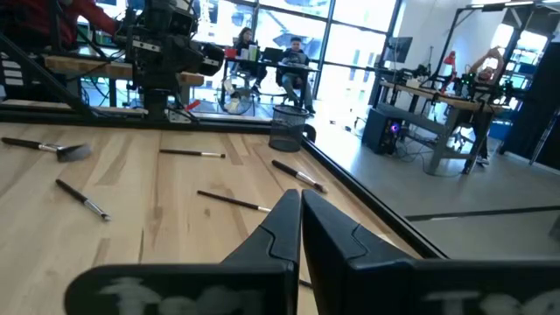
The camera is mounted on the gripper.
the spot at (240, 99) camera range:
393 cm
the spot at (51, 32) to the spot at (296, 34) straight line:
366 cm
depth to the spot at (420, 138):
337 cm
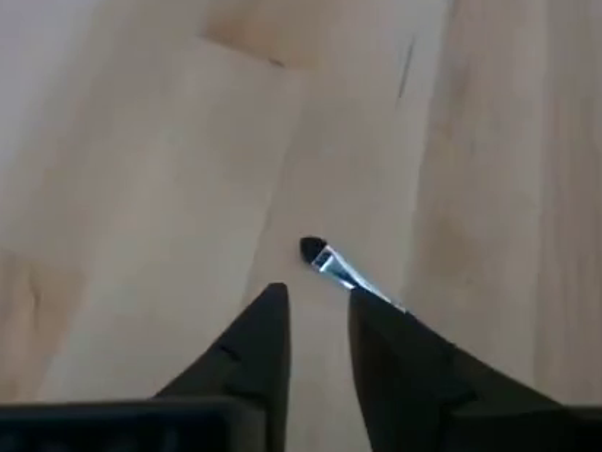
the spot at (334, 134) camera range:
17 cm
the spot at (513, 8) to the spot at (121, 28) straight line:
17 cm
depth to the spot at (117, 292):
13 cm
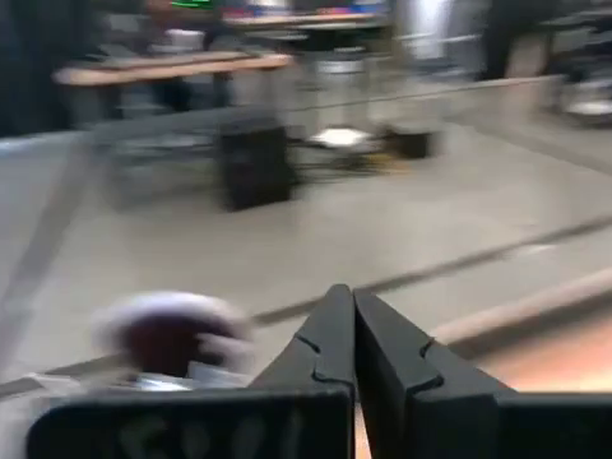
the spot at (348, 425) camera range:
4 cm
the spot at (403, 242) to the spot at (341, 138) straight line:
135 cm
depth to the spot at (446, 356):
7 cm
